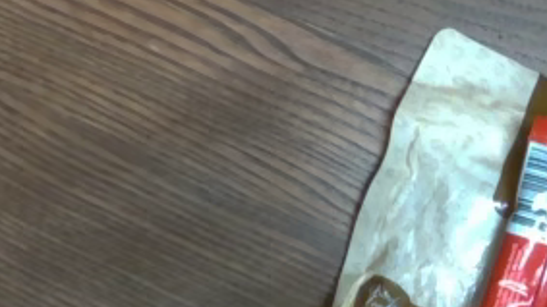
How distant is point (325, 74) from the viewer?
0.258m

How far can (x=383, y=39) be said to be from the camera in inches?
10.14

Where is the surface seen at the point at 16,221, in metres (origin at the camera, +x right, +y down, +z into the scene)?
(-0.108, 0.029, 0.263)

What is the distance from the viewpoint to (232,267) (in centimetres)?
25.6

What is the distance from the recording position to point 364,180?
10.01 inches

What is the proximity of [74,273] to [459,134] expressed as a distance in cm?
16.6

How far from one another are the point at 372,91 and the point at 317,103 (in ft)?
0.073

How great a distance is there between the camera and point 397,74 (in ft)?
0.840

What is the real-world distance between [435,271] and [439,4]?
0.353ft

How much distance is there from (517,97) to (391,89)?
0.160 ft

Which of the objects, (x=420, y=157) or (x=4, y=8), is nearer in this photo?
(x=420, y=157)

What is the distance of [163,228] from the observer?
0.259m

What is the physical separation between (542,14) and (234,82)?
0.127m

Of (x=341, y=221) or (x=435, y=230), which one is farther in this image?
(x=341, y=221)

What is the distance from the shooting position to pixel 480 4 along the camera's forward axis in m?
0.256

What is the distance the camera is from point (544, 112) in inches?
9.57

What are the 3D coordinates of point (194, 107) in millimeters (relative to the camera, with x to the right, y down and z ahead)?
(-33, -19, 261)

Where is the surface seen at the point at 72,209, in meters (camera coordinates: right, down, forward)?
(-0.084, 0.024, 0.262)

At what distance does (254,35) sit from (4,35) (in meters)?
0.106

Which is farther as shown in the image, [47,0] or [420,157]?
[47,0]

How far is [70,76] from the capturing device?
0.869ft
